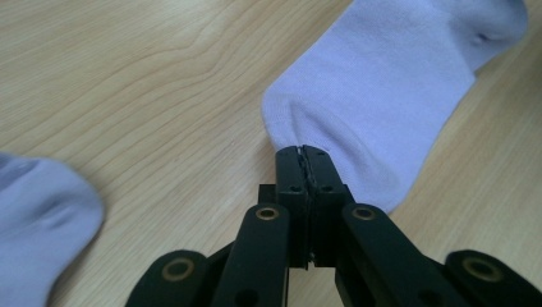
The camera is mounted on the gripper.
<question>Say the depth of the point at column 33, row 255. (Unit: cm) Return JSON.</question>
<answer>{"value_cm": 12.4}</answer>
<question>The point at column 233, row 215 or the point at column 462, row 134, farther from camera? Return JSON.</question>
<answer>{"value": "point at column 462, row 134"}</answer>
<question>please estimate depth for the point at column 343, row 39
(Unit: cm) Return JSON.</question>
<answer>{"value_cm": 16.1}</answer>
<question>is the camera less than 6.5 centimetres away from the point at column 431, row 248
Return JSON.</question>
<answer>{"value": false}</answer>
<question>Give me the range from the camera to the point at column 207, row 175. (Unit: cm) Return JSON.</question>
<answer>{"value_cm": 15.1}</answer>
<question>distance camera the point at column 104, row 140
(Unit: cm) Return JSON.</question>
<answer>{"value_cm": 15.4}</answer>
